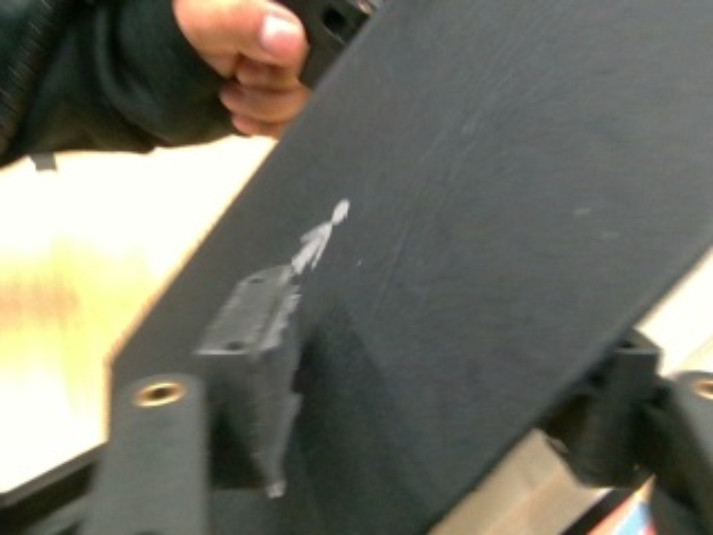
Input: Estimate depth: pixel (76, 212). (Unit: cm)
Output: That's 43.0 centimeters.
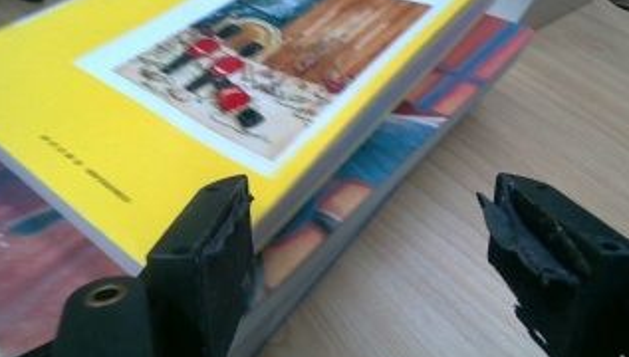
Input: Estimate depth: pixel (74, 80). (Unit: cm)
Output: That's 16.1 centimeters.
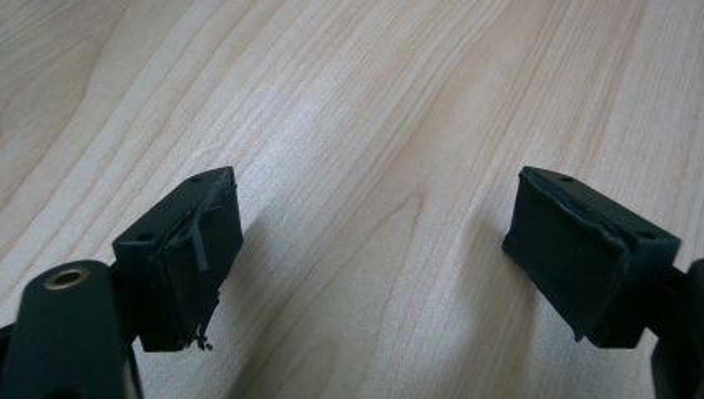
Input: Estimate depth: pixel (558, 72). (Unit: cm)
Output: That's 12.9 centimeters.
